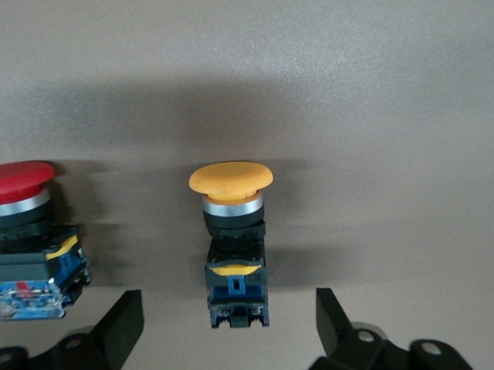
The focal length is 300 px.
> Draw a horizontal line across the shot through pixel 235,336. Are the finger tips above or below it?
Above
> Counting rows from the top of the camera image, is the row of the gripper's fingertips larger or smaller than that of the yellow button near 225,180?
Larger
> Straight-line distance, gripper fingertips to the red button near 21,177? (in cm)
11.8
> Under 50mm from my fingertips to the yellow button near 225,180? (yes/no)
No
